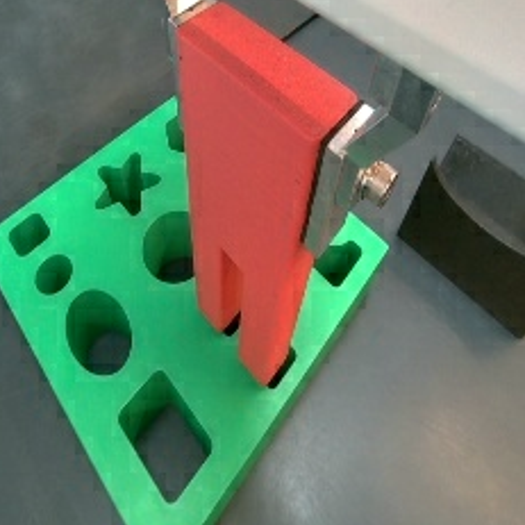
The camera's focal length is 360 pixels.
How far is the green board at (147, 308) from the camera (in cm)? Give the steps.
True size ≈ 24.3 cm
Edge pixels: (9, 218), (290, 403)
Apparent size = √((290 - 9)² + (403 - 218)²) = 336 px
Distance = focal length · true size / apparent size = 360 · 24.3 / 336 = 26.0 cm
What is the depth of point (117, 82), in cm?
38.6
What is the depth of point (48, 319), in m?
0.245
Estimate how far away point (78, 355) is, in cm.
25.6
